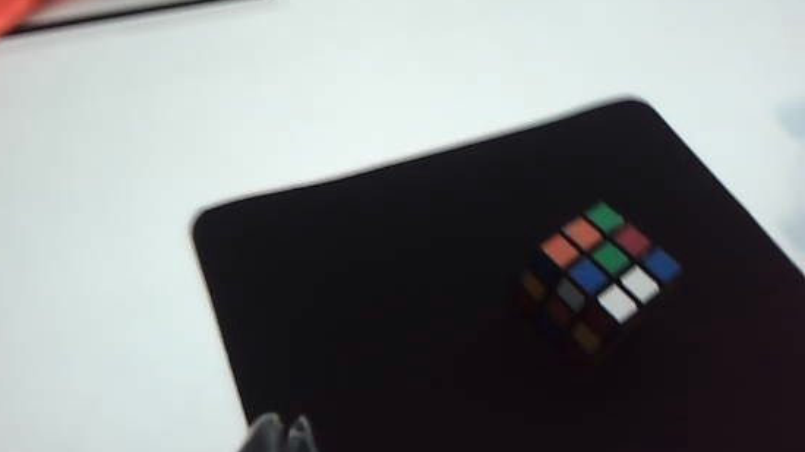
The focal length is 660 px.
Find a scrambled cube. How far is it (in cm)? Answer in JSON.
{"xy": [592, 281], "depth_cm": 34.9}
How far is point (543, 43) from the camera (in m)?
0.561
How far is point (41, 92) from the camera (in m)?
0.483
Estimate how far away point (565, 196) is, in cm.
45.6
